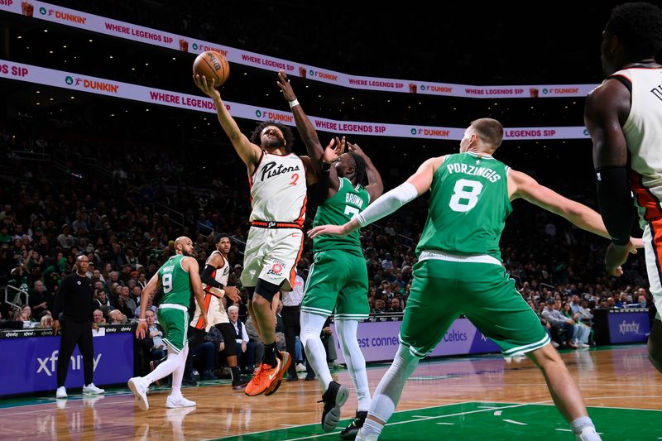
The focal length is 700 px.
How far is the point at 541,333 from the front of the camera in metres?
3.83

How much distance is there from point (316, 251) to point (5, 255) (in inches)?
419

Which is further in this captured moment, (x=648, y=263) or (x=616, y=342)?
(x=616, y=342)

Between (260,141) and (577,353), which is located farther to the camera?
(577,353)

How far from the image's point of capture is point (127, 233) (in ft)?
60.4

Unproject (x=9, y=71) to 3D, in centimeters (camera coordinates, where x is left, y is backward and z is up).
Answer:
(975, -2120, 452)

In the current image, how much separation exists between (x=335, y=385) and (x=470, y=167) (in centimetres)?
219

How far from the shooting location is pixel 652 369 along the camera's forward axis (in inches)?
443

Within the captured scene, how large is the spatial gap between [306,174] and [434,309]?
8.08 ft

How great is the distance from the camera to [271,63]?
28.4 meters

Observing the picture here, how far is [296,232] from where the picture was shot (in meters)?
5.91

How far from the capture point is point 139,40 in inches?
966

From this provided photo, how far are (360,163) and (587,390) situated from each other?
4483mm

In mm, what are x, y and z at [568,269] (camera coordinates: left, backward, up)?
(-9630, -28391, -1983)

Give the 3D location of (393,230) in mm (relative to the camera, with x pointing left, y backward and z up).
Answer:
(-2489, -27844, -396)

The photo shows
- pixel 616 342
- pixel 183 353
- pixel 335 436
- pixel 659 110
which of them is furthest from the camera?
pixel 616 342

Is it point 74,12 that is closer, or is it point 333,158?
point 333,158

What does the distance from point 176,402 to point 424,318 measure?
550 centimetres

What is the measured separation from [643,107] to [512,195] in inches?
54.1

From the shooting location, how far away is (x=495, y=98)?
3550 cm

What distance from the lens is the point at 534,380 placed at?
1039 centimetres

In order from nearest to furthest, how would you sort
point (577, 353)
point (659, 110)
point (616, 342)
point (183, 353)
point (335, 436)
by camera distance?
point (659, 110), point (335, 436), point (183, 353), point (577, 353), point (616, 342)

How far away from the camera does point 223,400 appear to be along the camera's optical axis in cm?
915
